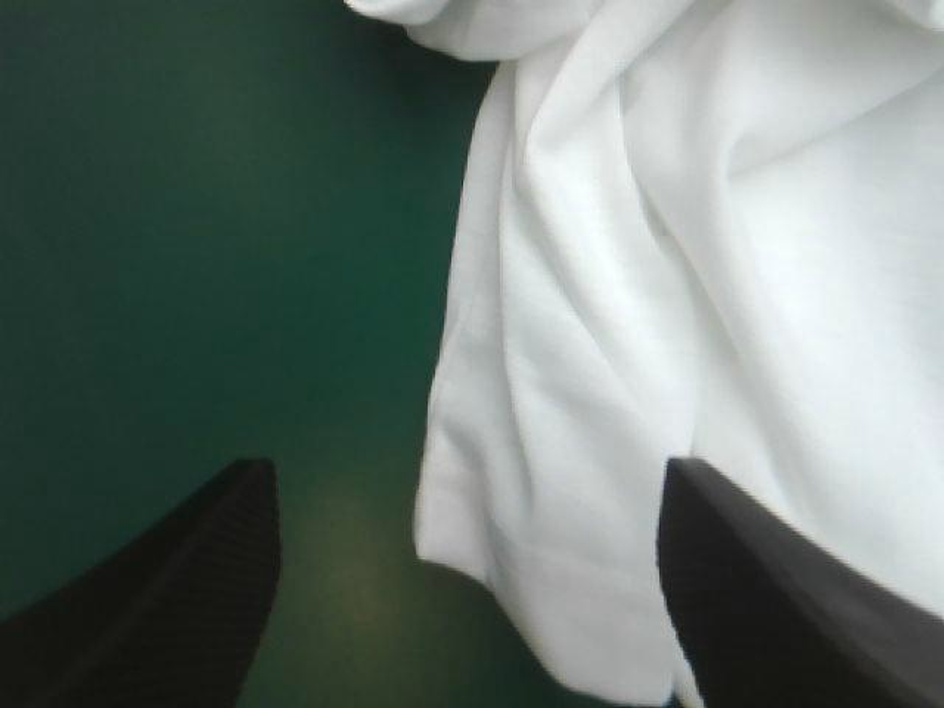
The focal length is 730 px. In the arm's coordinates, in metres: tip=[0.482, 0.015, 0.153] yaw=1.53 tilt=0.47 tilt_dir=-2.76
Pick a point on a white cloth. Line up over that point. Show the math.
White cloth: pixel (699, 250)
Spot straight below the gripper: (519, 463)
Gap right in the picture ≈ 0.044 m
Gap up in the picture ≈ 0.049 m
Picture right, in the arm's axes = (cos(yaw), sin(yaw)) = (cos(1.53), sin(1.53)) = (0.041, 0.999)
Picture up, in the arm's axes = (-sin(yaw), cos(yaw)) = (-0.999, 0.041)
Move = gap right × picture right + gap up × picture up = 0.044 × (0.041, 0.999) + 0.049 × (-0.999, 0.041) = (-0.047, 0.046) m
New position = tip + move = (0.482, 0.015) + (-0.047, 0.046) = (0.435, 0.061) m
Distance to move = √((-0.047)² + 0.046²) = 0.066 m
Lined up to begin with (within 0.02 m)? 0.066 ≥ 0.02, so no
